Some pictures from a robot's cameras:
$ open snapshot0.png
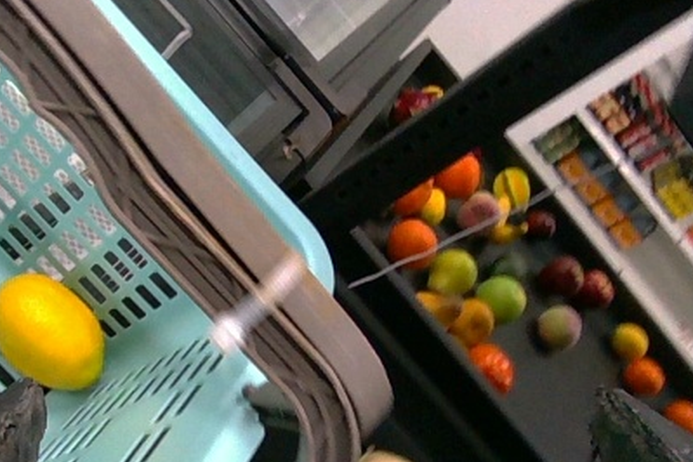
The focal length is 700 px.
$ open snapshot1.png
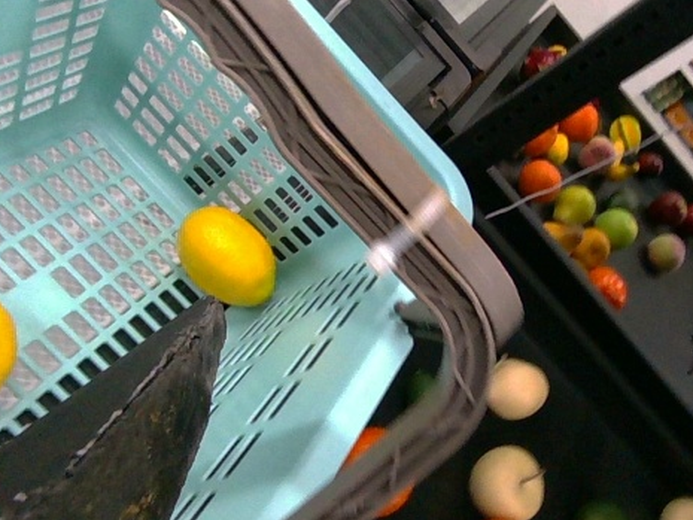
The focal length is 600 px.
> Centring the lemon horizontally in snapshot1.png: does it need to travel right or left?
right
